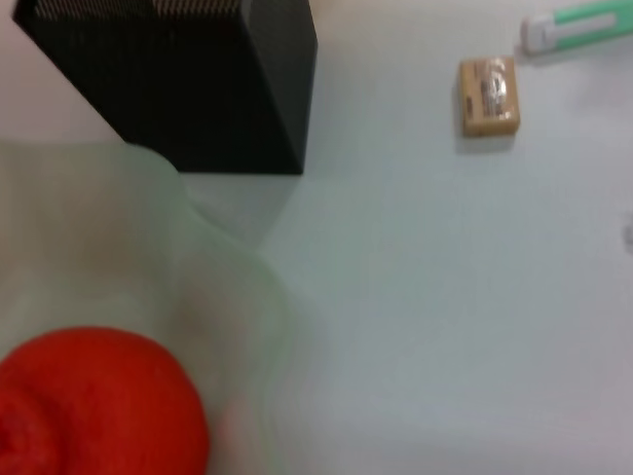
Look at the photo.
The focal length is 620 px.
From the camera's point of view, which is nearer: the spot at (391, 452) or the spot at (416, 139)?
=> spot at (391, 452)
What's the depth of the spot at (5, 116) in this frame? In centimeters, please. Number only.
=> 31.9
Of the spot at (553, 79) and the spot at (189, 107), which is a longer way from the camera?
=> spot at (553, 79)
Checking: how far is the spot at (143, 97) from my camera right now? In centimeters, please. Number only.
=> 22.5
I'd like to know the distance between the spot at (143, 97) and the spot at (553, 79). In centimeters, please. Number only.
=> 17.6
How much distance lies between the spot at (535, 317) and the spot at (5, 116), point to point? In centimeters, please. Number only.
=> 26.9
